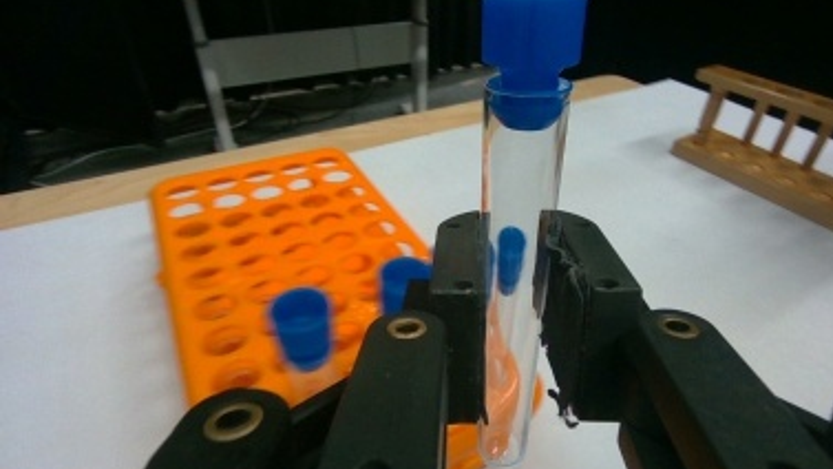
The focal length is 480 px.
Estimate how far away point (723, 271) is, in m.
0.339
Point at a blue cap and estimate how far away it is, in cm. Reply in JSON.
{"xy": [301, 313], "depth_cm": 12.8}
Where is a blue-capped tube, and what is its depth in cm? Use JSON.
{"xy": [531, 16], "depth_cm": 6.4}
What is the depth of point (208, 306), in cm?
21.9
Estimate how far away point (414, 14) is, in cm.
174.0
